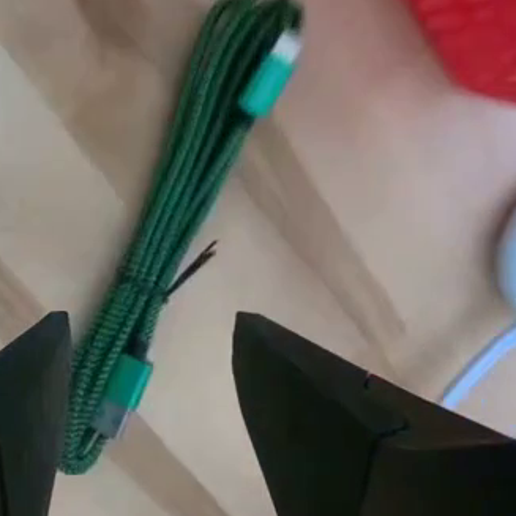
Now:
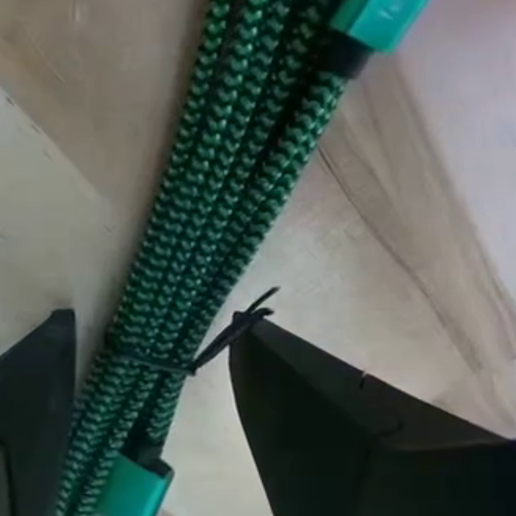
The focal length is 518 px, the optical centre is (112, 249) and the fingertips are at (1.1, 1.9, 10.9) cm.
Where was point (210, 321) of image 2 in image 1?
[179, 262]
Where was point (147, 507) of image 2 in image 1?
[137, 386]
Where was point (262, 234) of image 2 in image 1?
[207, 210]
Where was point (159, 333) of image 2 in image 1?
[148, 270]
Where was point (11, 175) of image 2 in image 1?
[74, 186]
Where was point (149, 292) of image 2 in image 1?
[143, 243]
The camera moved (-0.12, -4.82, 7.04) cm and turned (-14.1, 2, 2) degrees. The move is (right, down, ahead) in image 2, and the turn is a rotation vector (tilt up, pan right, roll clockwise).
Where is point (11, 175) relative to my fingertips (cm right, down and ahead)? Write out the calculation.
Match in image 1: (74, 186)
Lens distortion: small
Corrected for the turn = (74, 186) rotated by (14.1, -2, -2) degrees = (48, 51)
Shift in y = 51 − 175 = -124 px
Pixels from centre = 51 − 249 = -198 px
Depth = (focal length × move down − pixels from centre × move ahead) / shift = (518 × (-4.82) − (-198) × 7.04) / (-124) = (-2496.76 − (-1393.92)) / (-124) = -1102.84 / (-124) = 8.9 cm
Right of the camera = (x − centre x) × depth / focal length = (11 − 112) × 8.9 / 518 = -1.7 cm
Down from the camera = (y − centre y) × depth / focal length = (175 − 249) × 8.9 / 518 = -1.3 cm
Offset = (right, down, depth) − fingertips = (-1.7, -1.3, 8.9) − (1.1, 1.9, 10.9) = (-2.8, -3.2, -2.0) cm
Is that point where the fingertips would close? no
